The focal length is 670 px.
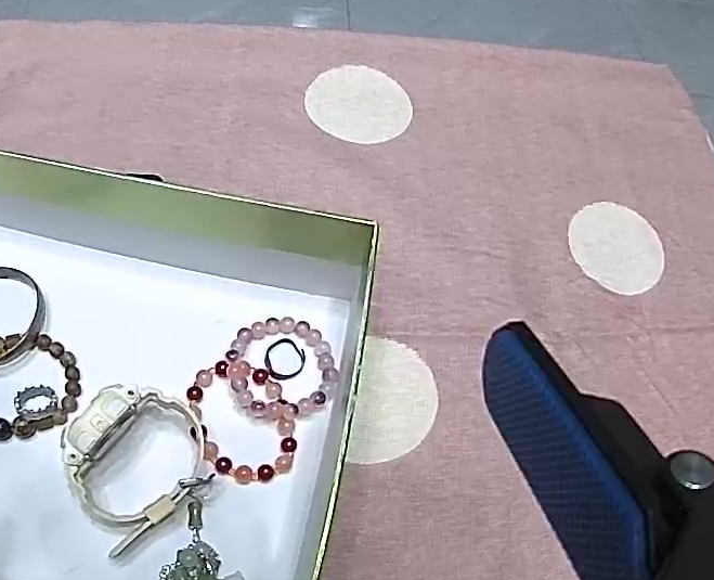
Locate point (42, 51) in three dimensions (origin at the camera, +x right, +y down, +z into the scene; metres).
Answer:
(-0.221, -0.165, 0.412)

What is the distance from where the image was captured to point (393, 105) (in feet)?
1.435

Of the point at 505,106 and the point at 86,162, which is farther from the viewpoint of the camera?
the point at 505,106

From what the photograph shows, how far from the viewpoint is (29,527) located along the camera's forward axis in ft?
0.891

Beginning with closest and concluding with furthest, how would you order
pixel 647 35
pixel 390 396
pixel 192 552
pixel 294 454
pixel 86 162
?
pixel 192 552, pixel 294 454, pixel 390 396, pixel 86 162, pixel 647 35

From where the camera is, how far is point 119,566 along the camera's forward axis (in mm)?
273

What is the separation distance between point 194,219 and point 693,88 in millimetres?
1248

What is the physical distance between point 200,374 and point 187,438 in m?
0.034

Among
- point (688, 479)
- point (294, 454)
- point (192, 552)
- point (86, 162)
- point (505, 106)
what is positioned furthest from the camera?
point (505, 106)

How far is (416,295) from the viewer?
1.209 feet

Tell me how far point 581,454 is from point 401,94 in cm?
38.5

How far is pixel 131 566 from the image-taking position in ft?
0.898

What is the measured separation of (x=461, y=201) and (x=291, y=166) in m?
0.106

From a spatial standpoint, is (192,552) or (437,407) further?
(437,407)

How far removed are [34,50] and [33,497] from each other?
0.314 m

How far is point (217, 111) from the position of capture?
41.2 cm

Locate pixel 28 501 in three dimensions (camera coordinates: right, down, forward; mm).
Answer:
(-146, 107, 277)

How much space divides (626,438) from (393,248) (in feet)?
0.968

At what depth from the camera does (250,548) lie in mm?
289

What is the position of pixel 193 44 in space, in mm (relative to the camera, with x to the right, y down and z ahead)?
(-113, -171, 435)

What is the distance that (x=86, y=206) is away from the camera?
0.310 meters

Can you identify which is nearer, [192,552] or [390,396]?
[192,552]

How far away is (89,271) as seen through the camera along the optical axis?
34.0 centimetres
